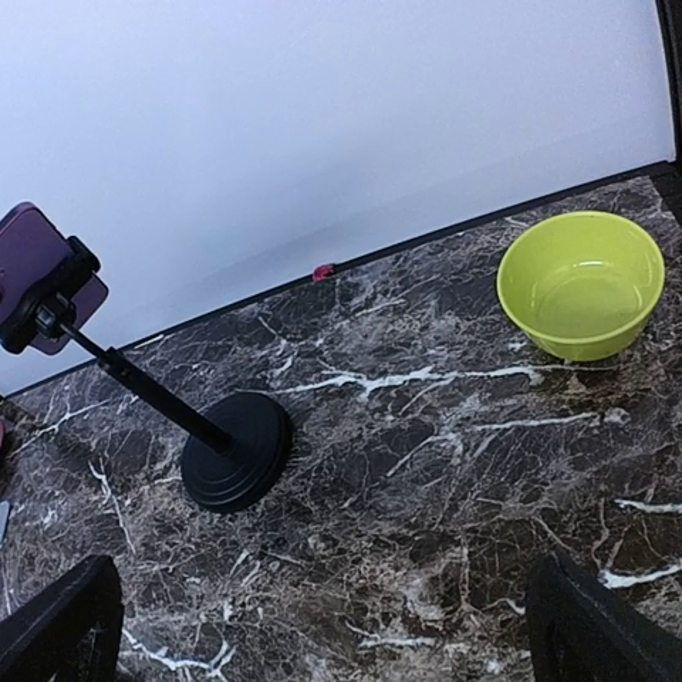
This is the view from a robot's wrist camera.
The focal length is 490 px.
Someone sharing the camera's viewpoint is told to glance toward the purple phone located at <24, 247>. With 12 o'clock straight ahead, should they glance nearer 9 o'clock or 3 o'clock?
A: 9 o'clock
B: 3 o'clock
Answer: A
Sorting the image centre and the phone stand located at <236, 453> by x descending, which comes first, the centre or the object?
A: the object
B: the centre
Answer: B
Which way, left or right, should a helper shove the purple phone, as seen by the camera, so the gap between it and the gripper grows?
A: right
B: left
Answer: B
